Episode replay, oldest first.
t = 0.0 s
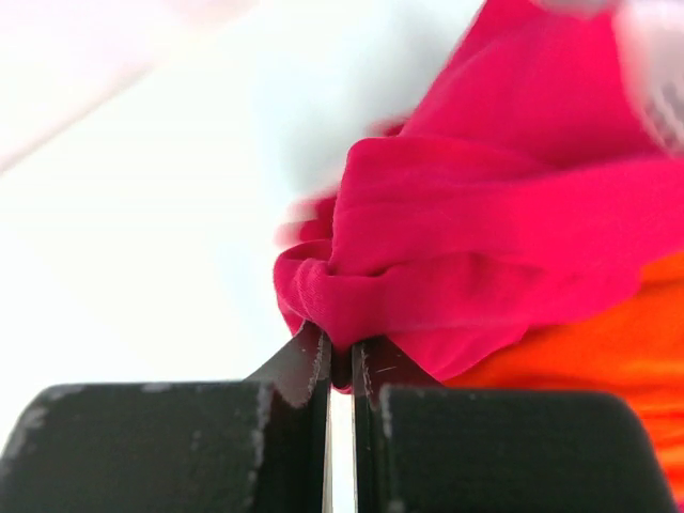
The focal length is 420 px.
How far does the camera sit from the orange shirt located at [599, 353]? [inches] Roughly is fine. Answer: 8 in
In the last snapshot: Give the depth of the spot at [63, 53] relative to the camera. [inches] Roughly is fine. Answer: 12 in
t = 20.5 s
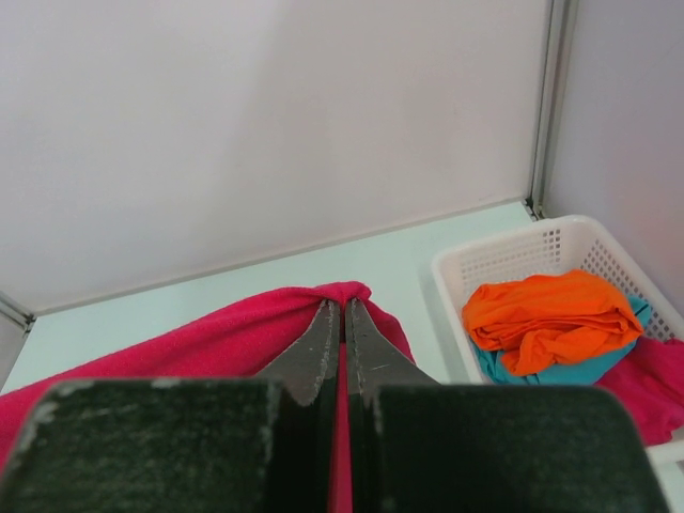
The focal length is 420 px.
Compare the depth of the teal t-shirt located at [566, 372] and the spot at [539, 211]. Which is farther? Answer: the spot at [539, 211]
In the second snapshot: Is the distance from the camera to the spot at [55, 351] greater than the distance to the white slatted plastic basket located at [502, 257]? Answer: yes
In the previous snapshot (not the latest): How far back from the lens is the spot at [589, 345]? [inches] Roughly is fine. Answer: 8 in
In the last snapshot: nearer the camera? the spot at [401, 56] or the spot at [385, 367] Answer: the spot at [385, 367]
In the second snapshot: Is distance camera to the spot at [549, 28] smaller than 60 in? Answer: yes
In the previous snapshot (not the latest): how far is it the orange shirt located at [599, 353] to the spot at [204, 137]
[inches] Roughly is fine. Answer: 13 in
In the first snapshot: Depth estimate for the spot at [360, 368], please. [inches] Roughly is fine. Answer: 3 in
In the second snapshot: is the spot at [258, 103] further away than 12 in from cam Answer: yes
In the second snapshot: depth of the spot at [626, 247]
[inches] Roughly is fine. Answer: 23 in
